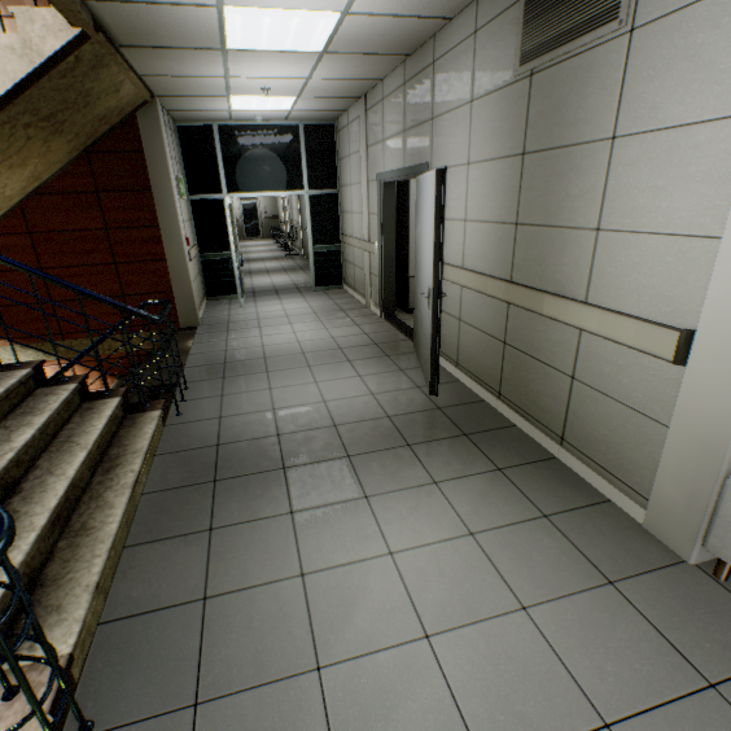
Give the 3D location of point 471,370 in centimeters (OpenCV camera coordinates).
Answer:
(107, 5, 428)

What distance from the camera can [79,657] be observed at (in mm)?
1765

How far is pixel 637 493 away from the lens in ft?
8.28

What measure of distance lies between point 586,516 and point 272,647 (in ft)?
6.35

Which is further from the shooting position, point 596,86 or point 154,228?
point 154,228

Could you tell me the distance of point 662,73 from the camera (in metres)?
2.06

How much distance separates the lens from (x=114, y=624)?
6.45 ft

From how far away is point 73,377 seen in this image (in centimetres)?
352

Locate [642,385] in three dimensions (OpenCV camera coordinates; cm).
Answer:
(156, 11, 240)

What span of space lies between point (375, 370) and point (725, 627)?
3487 millimetres

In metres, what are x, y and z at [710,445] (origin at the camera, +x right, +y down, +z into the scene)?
(1.66, 0.38, 2.04)

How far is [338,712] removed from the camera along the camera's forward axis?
1611 mm

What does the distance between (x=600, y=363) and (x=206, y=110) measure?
7.12 meters

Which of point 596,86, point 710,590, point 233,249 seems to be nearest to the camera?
point 710,590

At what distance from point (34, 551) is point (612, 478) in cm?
328

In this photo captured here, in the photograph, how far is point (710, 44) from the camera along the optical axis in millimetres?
1855

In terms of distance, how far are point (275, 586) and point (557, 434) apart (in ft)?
7.34

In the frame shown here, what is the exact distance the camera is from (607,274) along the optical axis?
8.29 feet

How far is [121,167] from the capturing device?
5843 millimetres

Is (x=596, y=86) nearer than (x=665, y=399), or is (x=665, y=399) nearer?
(x=665, y=399)

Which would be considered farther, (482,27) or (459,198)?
(459,198)

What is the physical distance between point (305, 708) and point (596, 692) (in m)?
1.16

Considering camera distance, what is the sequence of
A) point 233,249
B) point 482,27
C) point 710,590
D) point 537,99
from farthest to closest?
point 233,249 → point 482,27 → point 537,99 → point 710,590
